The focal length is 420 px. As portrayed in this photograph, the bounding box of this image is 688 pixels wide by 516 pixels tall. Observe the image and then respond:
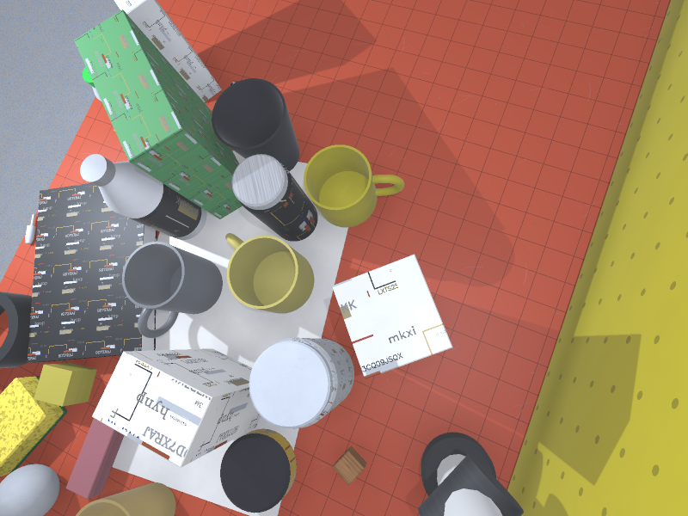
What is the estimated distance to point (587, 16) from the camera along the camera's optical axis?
0.57 m

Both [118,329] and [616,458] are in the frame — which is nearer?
[616,458]

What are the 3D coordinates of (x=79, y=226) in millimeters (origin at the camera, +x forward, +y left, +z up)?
(592, 369, 44)

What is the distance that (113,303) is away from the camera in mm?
561

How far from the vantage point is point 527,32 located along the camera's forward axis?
1.892ft

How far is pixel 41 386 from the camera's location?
542 millimetres

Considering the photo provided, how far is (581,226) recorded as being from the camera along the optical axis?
1.695 feet

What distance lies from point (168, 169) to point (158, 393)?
22.3 cm

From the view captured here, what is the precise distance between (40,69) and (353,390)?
1824 millimetres

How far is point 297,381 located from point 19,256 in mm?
521

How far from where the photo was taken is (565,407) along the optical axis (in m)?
0.45

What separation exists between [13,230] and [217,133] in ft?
4.68

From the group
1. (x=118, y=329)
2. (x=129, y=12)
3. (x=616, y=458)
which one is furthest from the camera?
(x=118, y=329)

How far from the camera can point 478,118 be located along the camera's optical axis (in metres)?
0.56

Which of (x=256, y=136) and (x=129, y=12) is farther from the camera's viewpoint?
(x=256, y=136)

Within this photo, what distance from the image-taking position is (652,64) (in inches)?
23.43

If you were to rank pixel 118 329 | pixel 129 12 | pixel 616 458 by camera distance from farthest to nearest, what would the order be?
pixel 118 329 > pixel 129 12 > pixel 616 458

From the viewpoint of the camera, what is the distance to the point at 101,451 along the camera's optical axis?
52.8 cm

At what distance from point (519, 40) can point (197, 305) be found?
553mm

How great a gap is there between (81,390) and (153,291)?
0.555 ft

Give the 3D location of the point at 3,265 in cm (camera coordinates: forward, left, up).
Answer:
(147.3, 118.3, -2.5)

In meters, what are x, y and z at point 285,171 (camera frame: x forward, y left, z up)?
(0.436, 0.061, 0.089)
